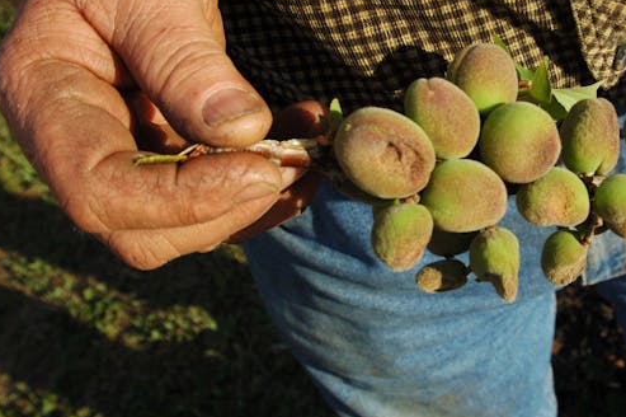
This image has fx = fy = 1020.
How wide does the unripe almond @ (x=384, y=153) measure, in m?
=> About 0.031 metres across.
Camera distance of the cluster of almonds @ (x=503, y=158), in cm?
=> It's roughly 38.6 centimetres from the lens.
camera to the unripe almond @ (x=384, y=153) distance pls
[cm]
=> I'd estimate 36.7 centimetres.
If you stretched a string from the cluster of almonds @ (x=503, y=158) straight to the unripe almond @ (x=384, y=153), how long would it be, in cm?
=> About 4.8 centimetres, straight-line.
